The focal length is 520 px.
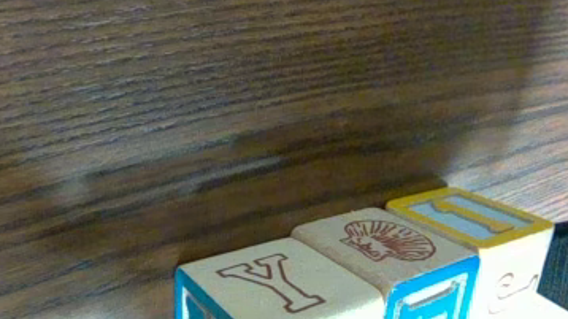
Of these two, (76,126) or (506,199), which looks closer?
(76,126)

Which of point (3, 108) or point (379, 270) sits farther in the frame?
point (379, 270)

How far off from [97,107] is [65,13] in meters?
0.016

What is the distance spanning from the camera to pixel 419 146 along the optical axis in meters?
0.145

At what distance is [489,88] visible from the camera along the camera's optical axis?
0.515 feet

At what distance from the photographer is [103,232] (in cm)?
9.5

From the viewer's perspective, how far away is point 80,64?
0.084 m

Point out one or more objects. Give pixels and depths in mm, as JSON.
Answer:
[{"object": "yellow-framed cube", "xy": [473, 218], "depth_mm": 136}]

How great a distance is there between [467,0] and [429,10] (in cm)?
1.4

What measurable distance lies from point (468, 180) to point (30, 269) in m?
0.127

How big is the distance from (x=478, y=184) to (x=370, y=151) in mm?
52

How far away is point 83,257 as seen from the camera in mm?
93

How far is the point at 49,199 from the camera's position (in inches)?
3.40

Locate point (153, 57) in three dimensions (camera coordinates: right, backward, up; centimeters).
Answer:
(-2.4, -9.2, 1.8)

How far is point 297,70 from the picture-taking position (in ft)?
0.371

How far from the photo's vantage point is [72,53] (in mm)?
83

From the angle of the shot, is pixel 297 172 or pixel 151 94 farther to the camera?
pixel 297 172

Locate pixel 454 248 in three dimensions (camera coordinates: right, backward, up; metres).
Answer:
(0.037, -0.118, -0.020)
